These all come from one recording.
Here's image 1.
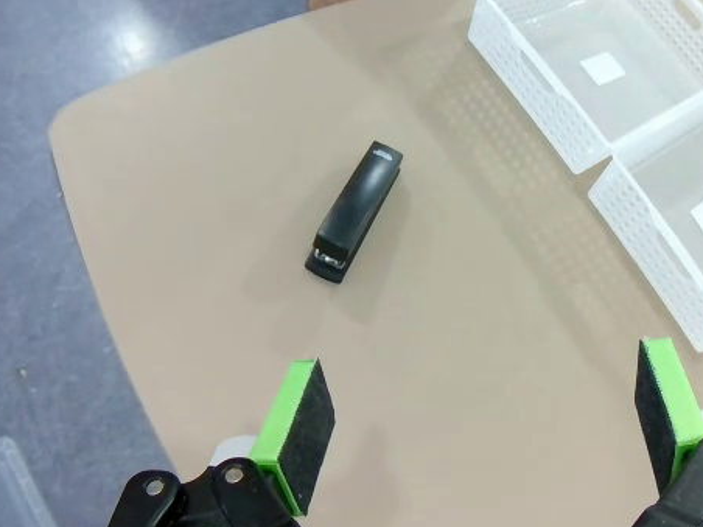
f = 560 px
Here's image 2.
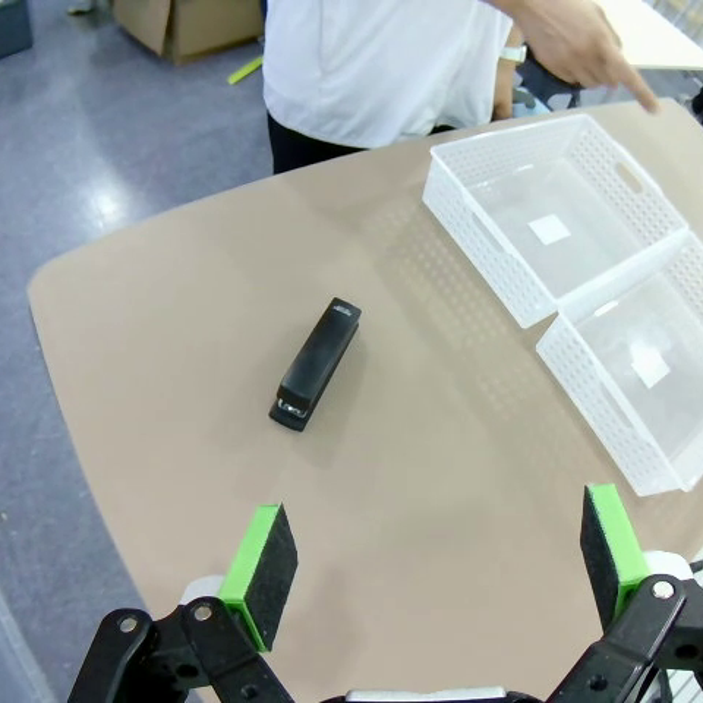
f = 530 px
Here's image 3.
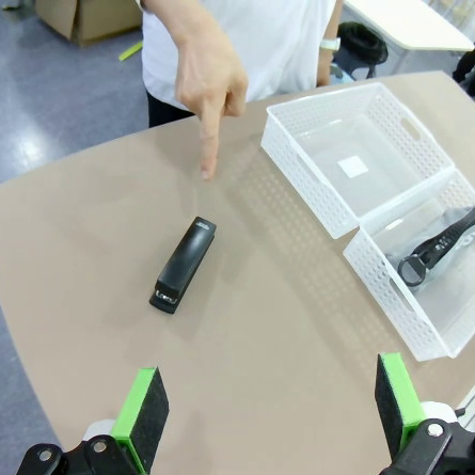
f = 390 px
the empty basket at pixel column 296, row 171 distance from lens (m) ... 0.546
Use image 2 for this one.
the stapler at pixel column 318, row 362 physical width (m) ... 0.032
